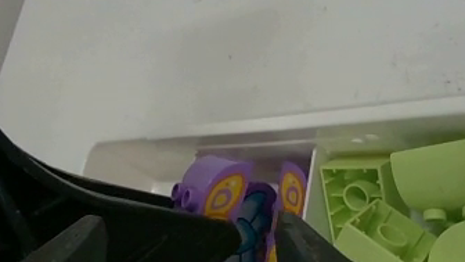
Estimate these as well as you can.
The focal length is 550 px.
(1) does the white three-compartment tray at pixel column 312, row 137 fall within 21 centimetres of gripper tips
Return JSON.
Solution: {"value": true}
